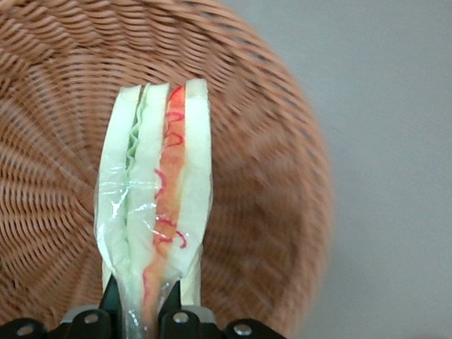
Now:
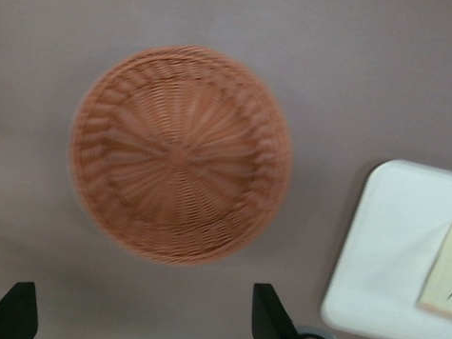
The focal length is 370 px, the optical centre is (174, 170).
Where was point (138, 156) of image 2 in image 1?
[37, 169]
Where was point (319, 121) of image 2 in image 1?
[377, 236]
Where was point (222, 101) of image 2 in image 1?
[225, 133]
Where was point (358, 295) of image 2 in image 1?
out of view
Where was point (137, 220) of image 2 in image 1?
out of view
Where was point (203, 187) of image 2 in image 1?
hidden
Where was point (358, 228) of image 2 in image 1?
out of view
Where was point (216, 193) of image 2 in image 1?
hidden
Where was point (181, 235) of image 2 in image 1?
hidden
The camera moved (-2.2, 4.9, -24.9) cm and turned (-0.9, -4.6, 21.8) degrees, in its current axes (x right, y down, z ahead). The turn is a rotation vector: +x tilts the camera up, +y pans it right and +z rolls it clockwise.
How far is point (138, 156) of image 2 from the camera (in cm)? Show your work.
Match in image 1: (37, 169)
Lens distortion: small
Corrected for the turn = (37, 169) rotated by (0.9, 4.6, -21.8) degrees = (77, 208)
Disparity in x = 77 - 138 = -61 px
Pixels from centre = 77 - 174 = -97 px
Depth = (focal length × move right - pixels from centre × move ahead) / disparity = (370 × (-2.2) - (-97) × (-24.9)) / (-61) = (-814 - 2415.3) / (-61) = -3229.3 / (-61) = 52.9 cm
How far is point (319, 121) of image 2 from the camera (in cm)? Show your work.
Match in image 1: (377, 236)
Lens distortion: small
Corrected for the turn = (377, 236) rotated by (0.9, 4.6, -21.8) degrees = (426, 144)
Disparity in x = 426 - 319 = 107 px
Pixels from centre = 426 - 174 = 252 px
Depth = (focal length × move right - pixels from centre × move ahead) / disparity = (370 × (-2.2) - 252 × (-24.9)) / 107 = (-814 - (-6274.8)) / 107 = 5460.8 / 107 = 51.0 cm
